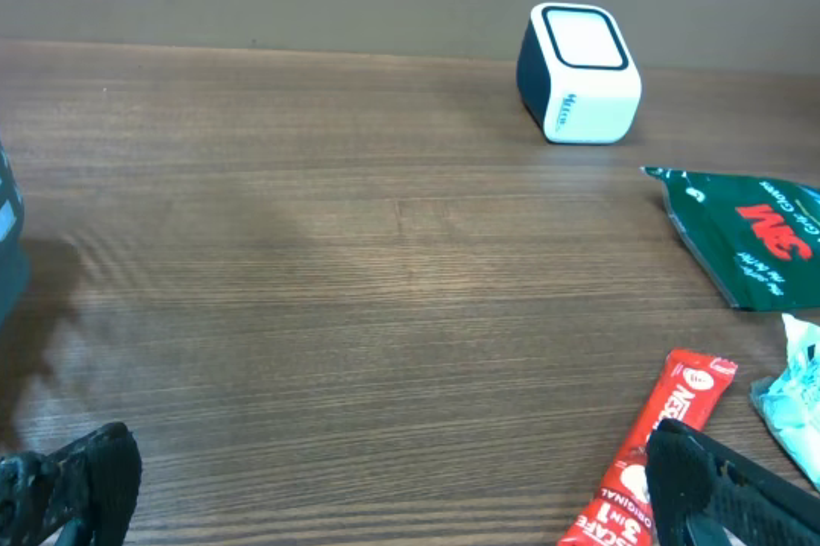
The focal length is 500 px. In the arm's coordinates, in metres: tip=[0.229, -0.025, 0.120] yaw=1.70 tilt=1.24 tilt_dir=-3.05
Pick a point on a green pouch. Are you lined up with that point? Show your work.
Green pouch: pixel (781, 236)
Where the gripper would land if lowered vertically: below the image
Offset right in the image ≈ 0.296 m
Offset up in the image ≈ 0.232 m
Image right, in the arm's axes = (cos(yaw), sin(yaw)) = (cos(1.70), sin(1.70)) = (-0.129, 0.992)
Image up, in the arm's axes = (-sin(yaw), cos(yaw)) = (-0.992, -0.129)
Move = offset right × image right + offset up × image up = 0.296 × (-0.129, 0.992) + 0.232 × (-0.992, -0.129) = (-0.268, 0.264) m
Target = tip + move = (0.229, -0.025) + (-0.268, 0.264) = (-0.039, 0.239) m
Distance to move = √((-0.268)² + 0.264²) = 0.376 m
Lined up (within 0.02 m)? 0.376 ≥ 0.02, so no
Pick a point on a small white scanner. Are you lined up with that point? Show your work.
Small white scanner: pixel (578, 78)
Where the gripper would land if lowered vertically: below the image
Offset right in the image ≈ 0.167 m
Offset up in the image ≈ 0.384 m
Image right, in the arm's axes = (cos(yaw), sin(yaw)) = (cos(1.70), sin(1.70)) = (-0.129, 0.992)
Image up, in the arm's axes = (-sin(yaw), cos(yaw)) = (-0.992, -0.129)
Move = offset right × image right + offset up × image up = 0.167 × (-0.129, 0.992) + 0.384 × (-0.992, -0.129) = (-0.402, 0.116) m
Target = tip + move = (0.229, -0.025) + (-0.402, 0.116) = (-0.173, 0.091) m
Distance to move = √((-0.402)² + 0.116²) = 0.418 m
Lined up (within 0.02 m)? 0.418 ≥ 0.02, so no
